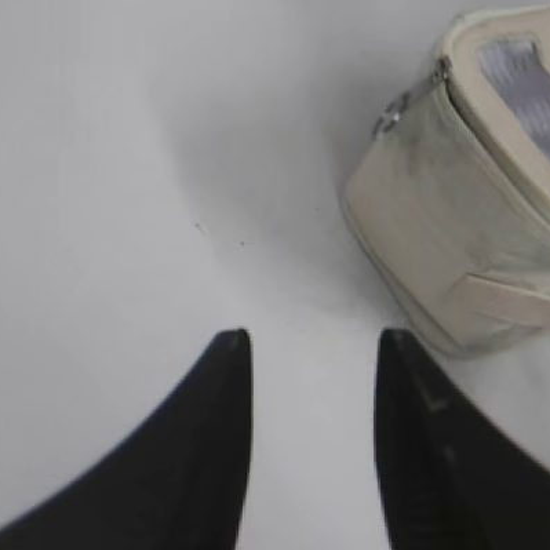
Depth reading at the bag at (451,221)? 323 millimetres
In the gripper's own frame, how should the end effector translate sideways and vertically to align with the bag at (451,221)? Right: 68 millimetres, down: 51 millimetres
